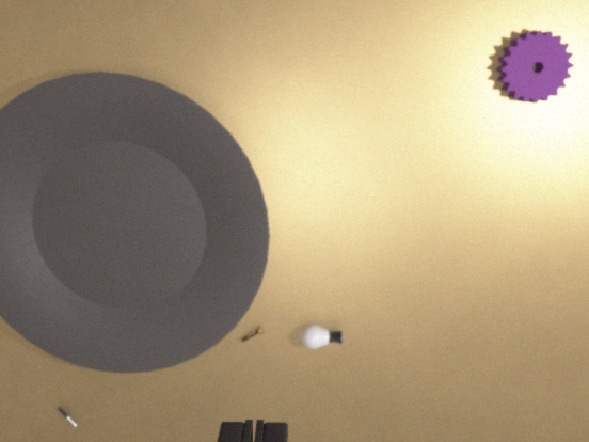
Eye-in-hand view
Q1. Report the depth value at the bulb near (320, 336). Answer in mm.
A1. 473 mm.

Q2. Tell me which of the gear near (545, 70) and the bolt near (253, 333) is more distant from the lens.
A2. The bolt.

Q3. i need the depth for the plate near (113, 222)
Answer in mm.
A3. 464 mm.

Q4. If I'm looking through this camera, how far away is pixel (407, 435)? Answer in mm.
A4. 517 mm.

